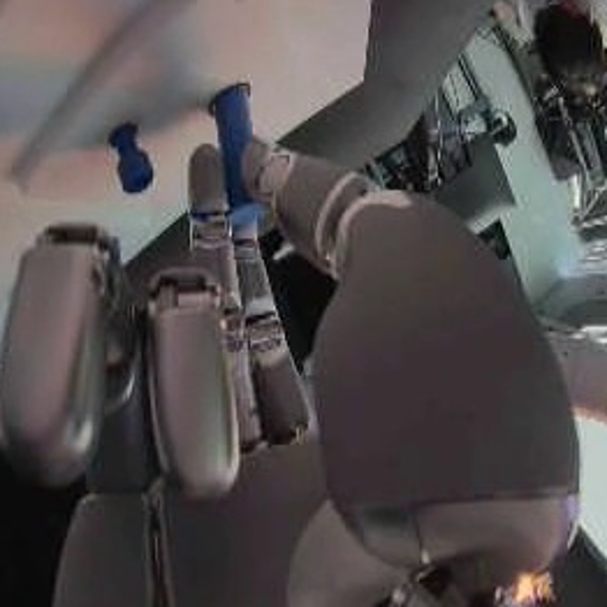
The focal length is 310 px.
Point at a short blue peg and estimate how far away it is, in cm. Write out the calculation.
Location: (130, 156)
Opposite edges: (123, 126), (141, 191)
Size in the image = √((141 - 123)² + (191 - 126)²) = 67 px
Actual size ≈ 2.3 cm
Depth = focal length · actual size / size in the image = 310 · 2.3 / 67 = 10.6 cm
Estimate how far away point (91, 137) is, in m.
0.096
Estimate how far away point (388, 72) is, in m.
0.255
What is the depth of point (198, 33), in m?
0.093
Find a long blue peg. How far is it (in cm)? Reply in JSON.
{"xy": [232, 142], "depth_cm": 12.5}
